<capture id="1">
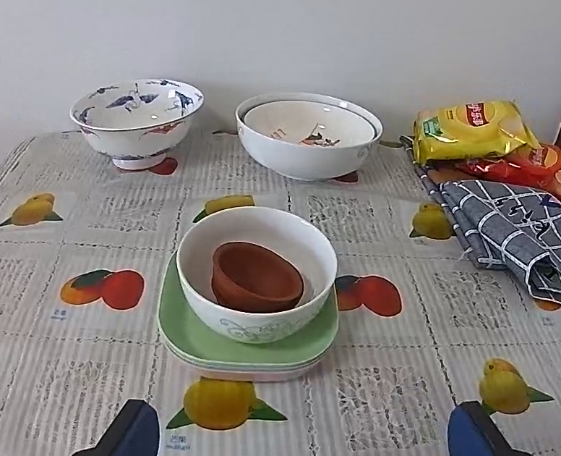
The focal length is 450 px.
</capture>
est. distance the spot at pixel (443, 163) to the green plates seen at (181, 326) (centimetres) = 49
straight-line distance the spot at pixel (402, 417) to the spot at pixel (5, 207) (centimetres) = 51
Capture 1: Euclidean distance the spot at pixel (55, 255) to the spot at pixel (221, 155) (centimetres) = 28
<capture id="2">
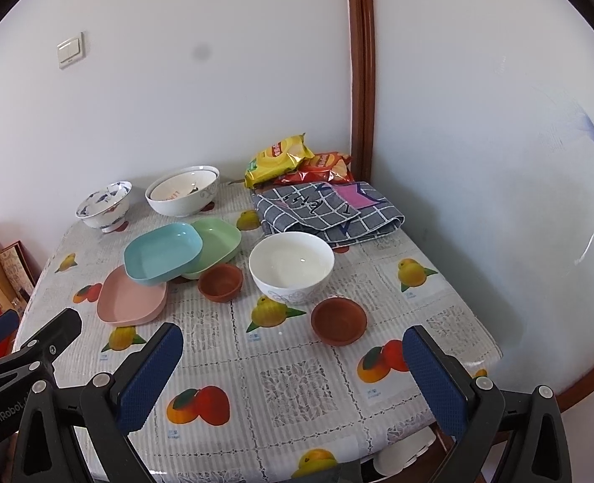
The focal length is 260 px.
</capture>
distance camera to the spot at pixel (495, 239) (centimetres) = 39
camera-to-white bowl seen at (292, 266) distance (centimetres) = 41
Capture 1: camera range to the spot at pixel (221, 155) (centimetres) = 62
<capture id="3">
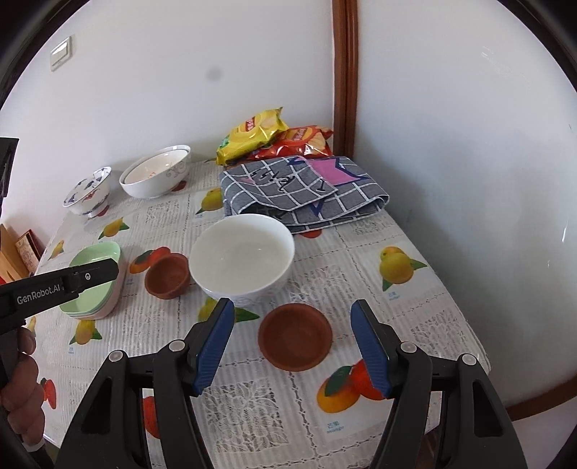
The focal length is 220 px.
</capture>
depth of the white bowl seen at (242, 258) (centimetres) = 29
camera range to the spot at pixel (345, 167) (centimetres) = 40
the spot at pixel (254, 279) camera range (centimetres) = 28
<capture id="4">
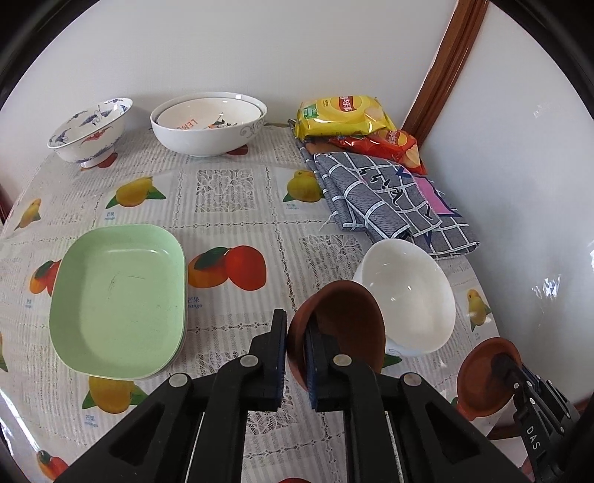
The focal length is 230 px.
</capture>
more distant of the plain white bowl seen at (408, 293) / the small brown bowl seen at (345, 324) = plain white bowl
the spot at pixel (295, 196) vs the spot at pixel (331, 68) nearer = spot at pixel (295, 196)
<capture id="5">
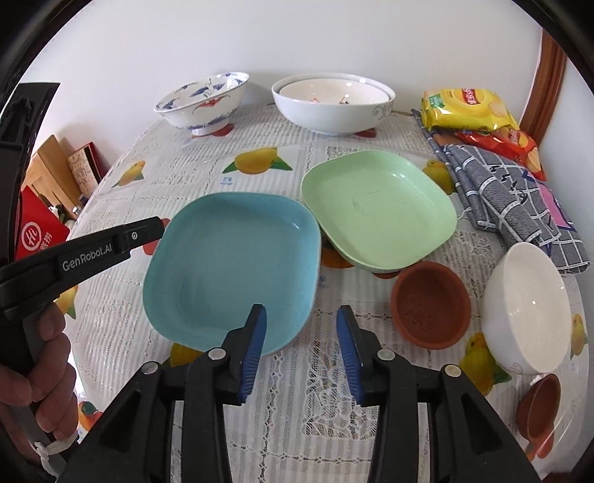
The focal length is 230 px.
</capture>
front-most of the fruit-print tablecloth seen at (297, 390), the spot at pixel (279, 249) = fruit-print tablecloth seen at (297, 390)
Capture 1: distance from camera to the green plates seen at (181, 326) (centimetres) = 32
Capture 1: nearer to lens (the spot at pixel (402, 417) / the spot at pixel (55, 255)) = spot at pixel (402, 417)
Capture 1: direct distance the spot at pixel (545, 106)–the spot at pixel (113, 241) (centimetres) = 77
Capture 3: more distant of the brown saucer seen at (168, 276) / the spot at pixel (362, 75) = spot at pixel (362, 75)
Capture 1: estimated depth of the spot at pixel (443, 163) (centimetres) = 65
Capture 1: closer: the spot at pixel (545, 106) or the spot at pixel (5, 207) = spot at pixel (5, 207)
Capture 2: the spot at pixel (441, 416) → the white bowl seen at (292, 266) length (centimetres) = 35
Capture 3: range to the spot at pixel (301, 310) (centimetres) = 22
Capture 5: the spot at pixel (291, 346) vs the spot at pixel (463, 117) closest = spot at pixel (291, 346)
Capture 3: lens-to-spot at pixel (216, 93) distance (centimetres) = 46
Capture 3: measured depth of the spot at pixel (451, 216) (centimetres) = 35
